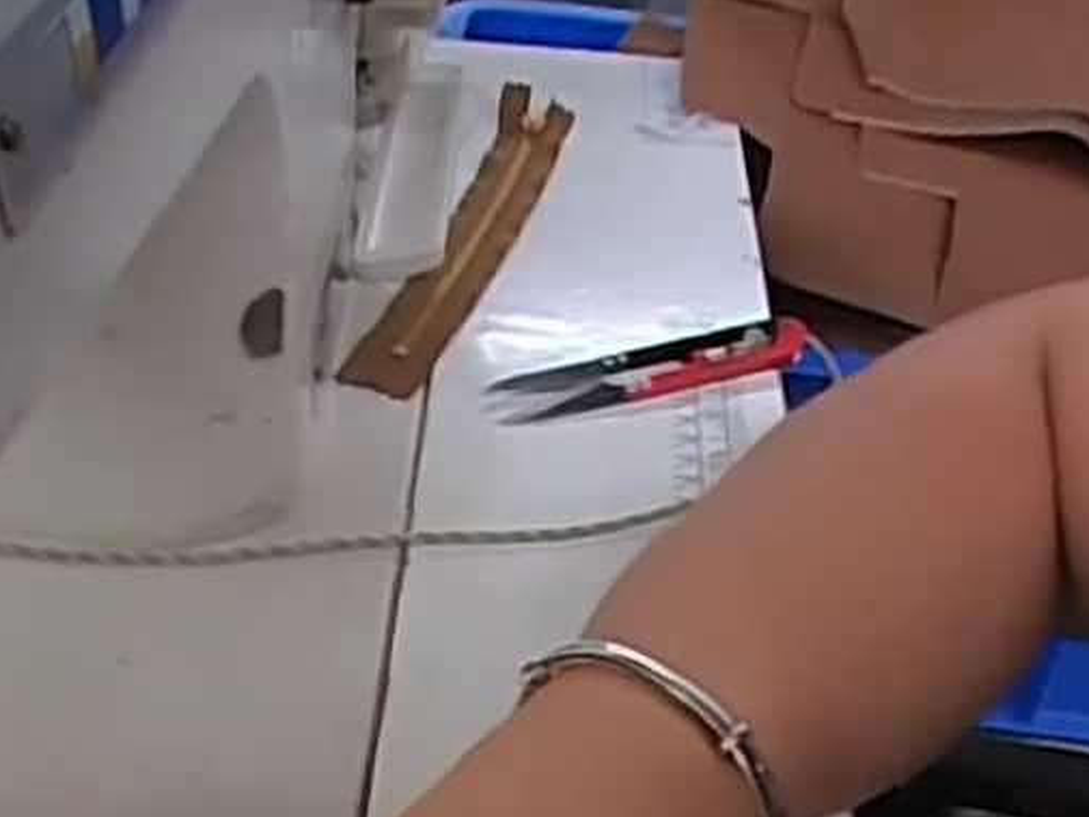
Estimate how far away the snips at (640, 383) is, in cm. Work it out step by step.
Edge pixels: (501, 424), (811, 334)
Real size ≈ 10.3 cm
Size in the image = √((811 − 501)² + (424 − 334)²) = 323 px
Focal length ≈ 1520 px
Distance from the camera = focal length × real size / size in the image = 1520 × 10.3 / 323 = 48.5 cm
